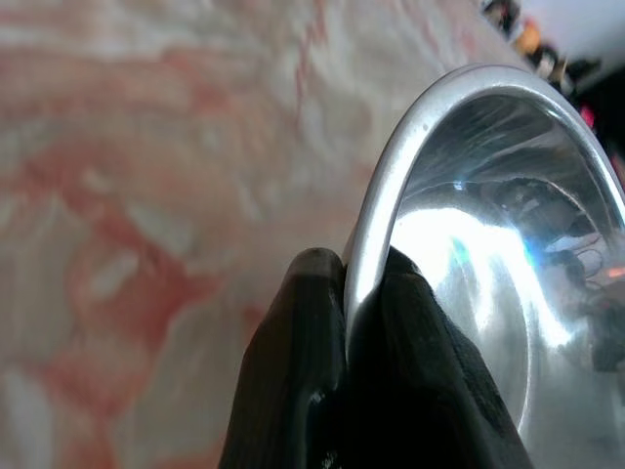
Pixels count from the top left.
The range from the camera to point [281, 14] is 0.33 meters.
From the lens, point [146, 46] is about 0.24 meters away.
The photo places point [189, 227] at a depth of 0.20 meters.
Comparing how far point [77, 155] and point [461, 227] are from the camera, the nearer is point [461, 227].
